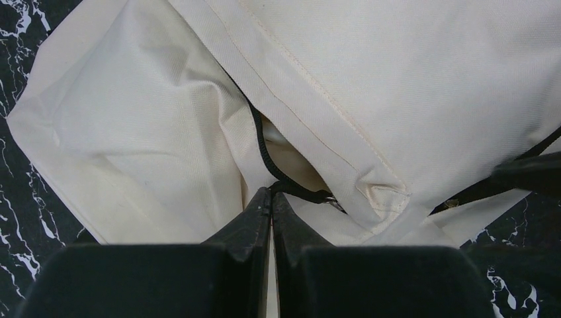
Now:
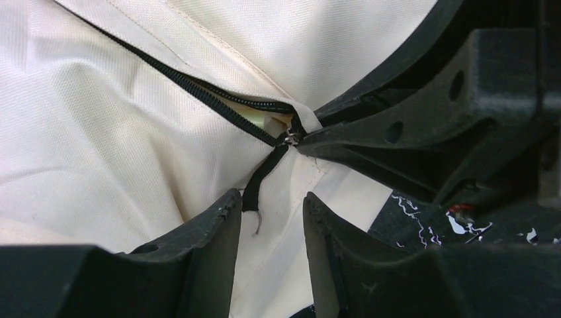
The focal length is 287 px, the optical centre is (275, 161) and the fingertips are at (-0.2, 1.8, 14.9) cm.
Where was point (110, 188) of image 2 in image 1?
[202, 180]
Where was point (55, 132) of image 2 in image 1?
[179, 129]
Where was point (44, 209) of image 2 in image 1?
[154, 180]
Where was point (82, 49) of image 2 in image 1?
[216, 78]
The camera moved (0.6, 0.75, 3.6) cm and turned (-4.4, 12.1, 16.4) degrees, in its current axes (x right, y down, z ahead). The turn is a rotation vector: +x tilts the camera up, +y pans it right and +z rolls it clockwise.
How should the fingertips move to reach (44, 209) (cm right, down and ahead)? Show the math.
Match in image 1: (154, 180)
Lens distortion: too large to triangulate
Depth ≈ 14.9 cm
Right of the camera ≈ -12.2 cm
Down from the camera ≈ 2.5 cm
Offset = (right, down, depth) - fingertips = (-12.2, 2.5, 14.9) - (-0.2, 1.8, 14.9) = (-12.0, 0.7, 0.0) cm
Would the fingertips close on that exact spot? no
